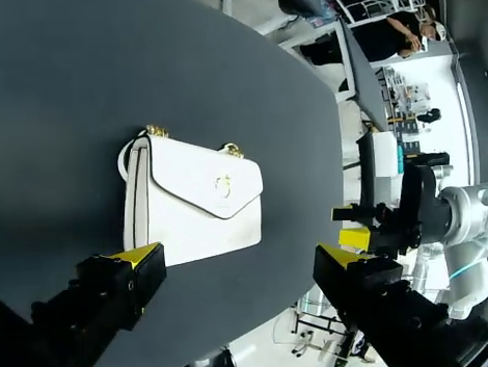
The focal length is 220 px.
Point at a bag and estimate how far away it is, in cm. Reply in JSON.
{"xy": [188, 198], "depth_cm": 22.1}
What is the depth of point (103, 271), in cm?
6.4
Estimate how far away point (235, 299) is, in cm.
36.3
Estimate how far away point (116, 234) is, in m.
0.234
